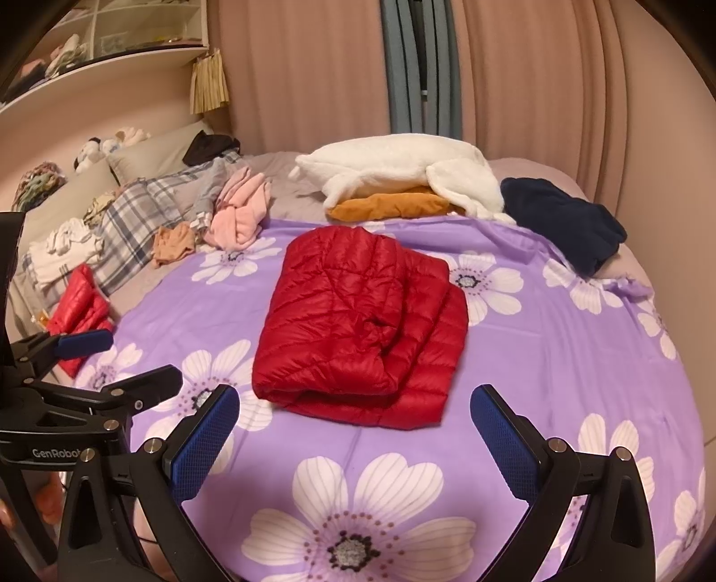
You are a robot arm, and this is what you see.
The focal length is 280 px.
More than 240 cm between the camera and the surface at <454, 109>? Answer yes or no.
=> No.
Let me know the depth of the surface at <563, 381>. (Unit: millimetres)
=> Maybe 312 mm.
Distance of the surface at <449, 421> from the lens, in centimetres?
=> 30.9 cm from the camera.
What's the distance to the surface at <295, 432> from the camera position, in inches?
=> Looks like 12.5 in.
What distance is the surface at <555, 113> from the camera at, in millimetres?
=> Approximately 795 mm.
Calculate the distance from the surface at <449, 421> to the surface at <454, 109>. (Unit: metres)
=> It's about 1.332 m.
